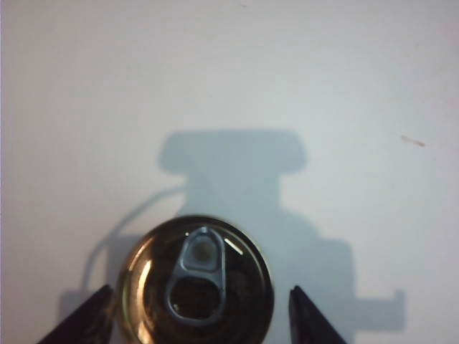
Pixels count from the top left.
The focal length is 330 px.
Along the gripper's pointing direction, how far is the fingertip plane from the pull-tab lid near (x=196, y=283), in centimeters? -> 1.3 centimeters or so.
